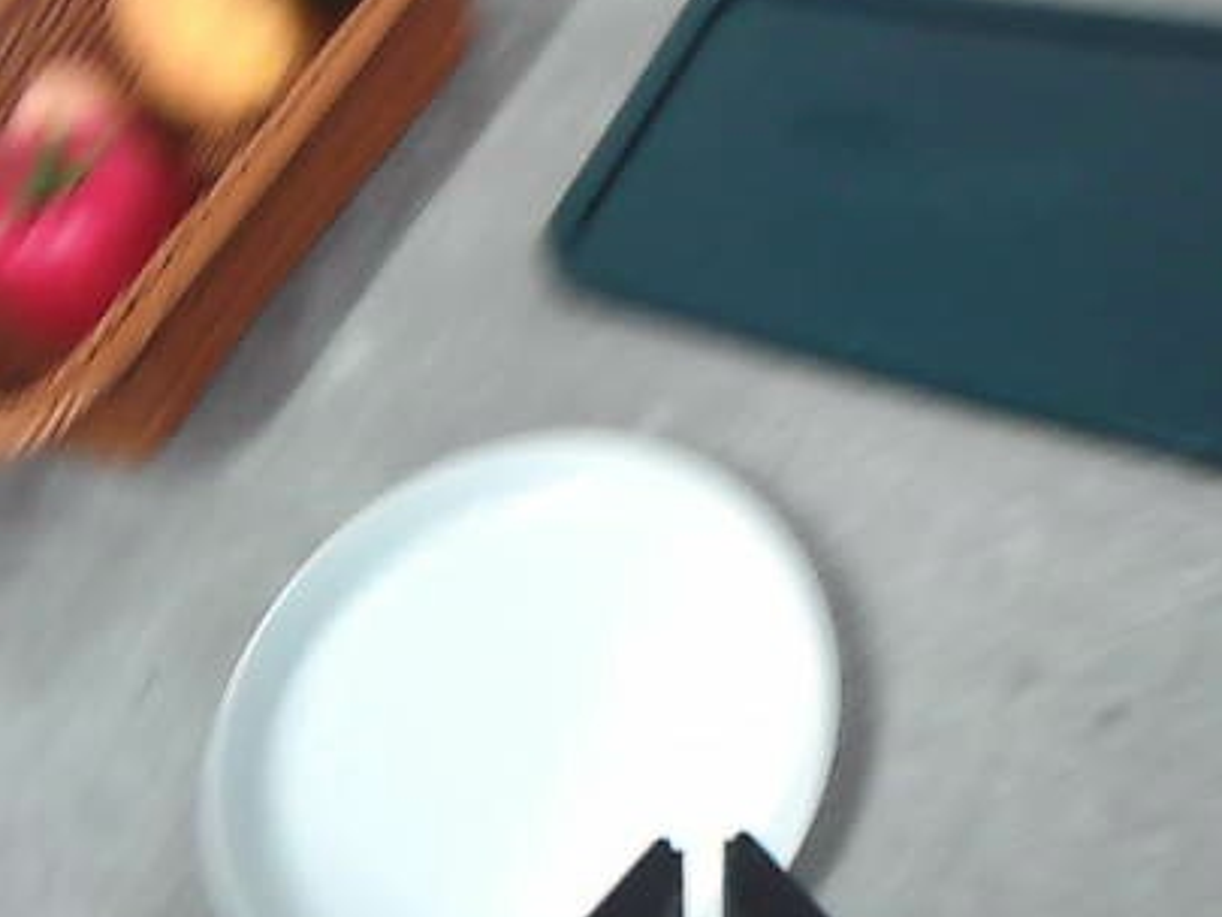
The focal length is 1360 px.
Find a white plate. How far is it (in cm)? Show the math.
Location: (556, 662)
Edges: (202, 842), (831, 630)
Apparent span = sqrt((831 - 202)^2 + (842 - 630)^2) = 664 px
True span ≈ 18.9 cm
Depth = focal length * true span / apparent span = 1360 * 18.9 / 664 = 38.7 cm
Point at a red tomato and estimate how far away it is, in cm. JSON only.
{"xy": [52, 218], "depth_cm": 48.1}
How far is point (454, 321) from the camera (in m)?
0.485
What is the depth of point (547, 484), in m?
0.428
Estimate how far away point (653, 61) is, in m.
0.509
